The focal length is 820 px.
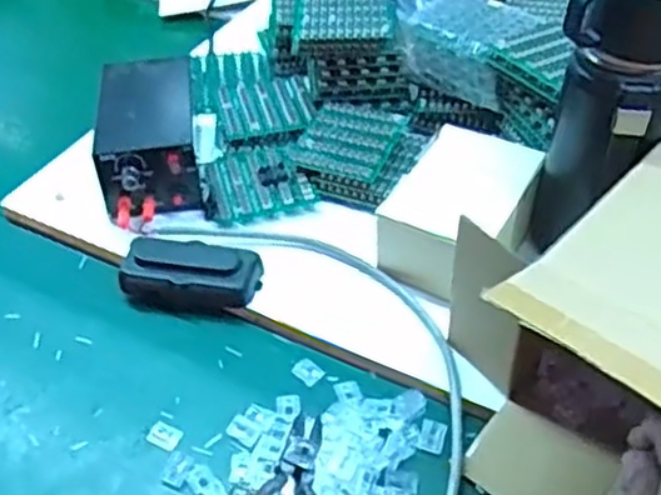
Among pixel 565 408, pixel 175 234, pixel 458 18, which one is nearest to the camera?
pixel 565 408

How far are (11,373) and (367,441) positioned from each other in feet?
0.879

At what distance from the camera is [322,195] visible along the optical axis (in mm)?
699

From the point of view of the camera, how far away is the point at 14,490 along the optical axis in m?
0.532

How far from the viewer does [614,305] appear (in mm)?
455

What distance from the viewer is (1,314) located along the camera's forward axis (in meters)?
0.639

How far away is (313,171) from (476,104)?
0.157 meters

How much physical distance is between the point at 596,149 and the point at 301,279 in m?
0.237

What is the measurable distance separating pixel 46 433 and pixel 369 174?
0.325m

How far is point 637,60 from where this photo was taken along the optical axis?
0.522 m

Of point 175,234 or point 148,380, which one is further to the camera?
point 175,234

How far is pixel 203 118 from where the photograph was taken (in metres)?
0.795

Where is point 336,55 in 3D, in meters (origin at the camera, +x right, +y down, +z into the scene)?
(0.005, -0.176, 0.753)

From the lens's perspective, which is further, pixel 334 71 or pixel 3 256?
pixel 334 71

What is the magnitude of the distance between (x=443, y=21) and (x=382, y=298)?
27.0cm

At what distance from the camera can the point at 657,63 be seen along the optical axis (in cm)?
52.2

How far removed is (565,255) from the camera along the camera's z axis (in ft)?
1.558

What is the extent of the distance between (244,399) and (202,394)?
1.25 inches

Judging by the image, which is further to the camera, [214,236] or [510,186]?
[214,236]

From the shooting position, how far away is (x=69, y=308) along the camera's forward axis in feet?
2.117

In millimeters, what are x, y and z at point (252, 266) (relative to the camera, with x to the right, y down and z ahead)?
(-60, 15, 631)

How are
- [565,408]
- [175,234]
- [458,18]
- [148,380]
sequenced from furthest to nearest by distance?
[458,18] > [175,234] > [148,380] > [565,408]

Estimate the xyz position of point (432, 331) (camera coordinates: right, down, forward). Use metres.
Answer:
(0.074, 0.061, 0.598)
